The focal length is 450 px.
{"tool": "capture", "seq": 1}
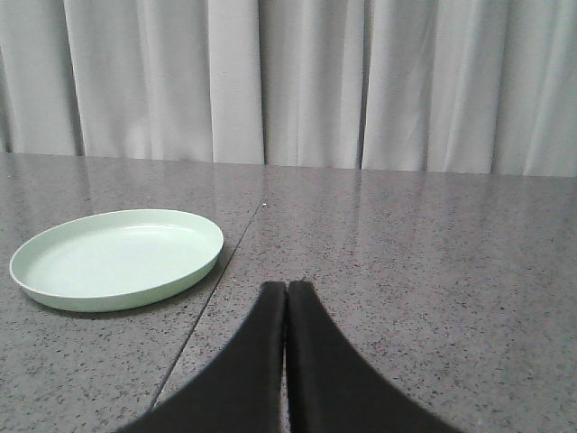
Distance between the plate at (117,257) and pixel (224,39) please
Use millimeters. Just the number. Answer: 429
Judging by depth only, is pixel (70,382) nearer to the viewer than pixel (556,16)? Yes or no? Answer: yes
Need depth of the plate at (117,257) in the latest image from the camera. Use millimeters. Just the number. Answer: 424
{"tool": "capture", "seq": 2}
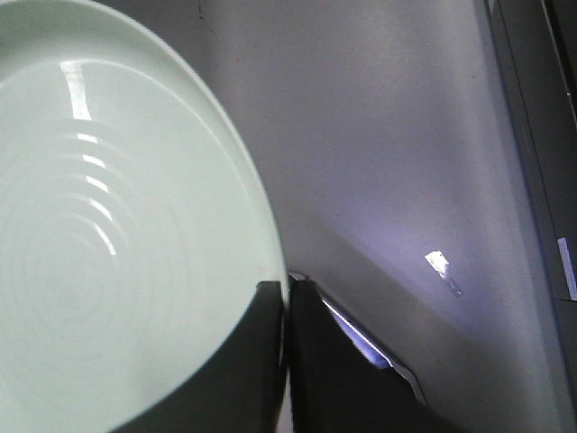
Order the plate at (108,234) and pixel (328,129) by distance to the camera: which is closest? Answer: plate at (108,234)
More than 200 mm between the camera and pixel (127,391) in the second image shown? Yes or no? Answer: no
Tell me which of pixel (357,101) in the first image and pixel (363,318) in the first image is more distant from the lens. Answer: pixel (357,101) in the first image
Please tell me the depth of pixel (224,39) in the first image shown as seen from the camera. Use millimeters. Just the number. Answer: 713
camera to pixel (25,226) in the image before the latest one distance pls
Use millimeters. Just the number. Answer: 515
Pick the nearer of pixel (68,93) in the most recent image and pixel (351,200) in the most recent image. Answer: pixel (68,93) in the most recent image
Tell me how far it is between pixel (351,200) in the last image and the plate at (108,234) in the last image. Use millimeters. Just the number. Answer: 957
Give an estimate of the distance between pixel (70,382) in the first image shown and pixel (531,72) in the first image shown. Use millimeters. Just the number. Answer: 750
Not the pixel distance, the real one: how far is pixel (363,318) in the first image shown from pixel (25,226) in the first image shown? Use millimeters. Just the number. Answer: 408
